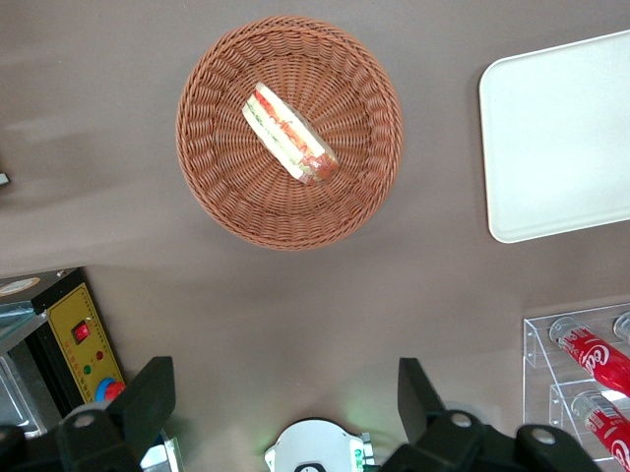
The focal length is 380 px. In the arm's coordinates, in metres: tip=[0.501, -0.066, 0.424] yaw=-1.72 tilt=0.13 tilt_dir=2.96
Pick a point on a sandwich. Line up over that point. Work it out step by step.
Sandwich: pixel (290, 133)
Spot straight below the gripper: (308, 194)
Error right in the image ≈ -0.017 m
Error up in the image ≈ 0.087 m
Image right, in the arm's axes = (cos(yaw), sin(yaw)) = (cos(-1.72), sin(-1.72)) = (-0.149, -0.989)
Image up, in the arm's axes = (-sin(yaw), cos(yaw)) = (0.989, -0.149)
Move = error right · image right + error up · image up = -0.017 · (-0.149, -0.989) + 0.087 · (0.989, -0.149) = (0.089, 0.004) m
New position = tip + move = (0.501, -0.066) + (0.089, 0.004) = (0.590, -0.062) m
Length of the move = √(0.089² + 0.004²) = 0.089 m
Lined up before the move (within 0.02 m)? 0.089 ≥ 0.02, so no
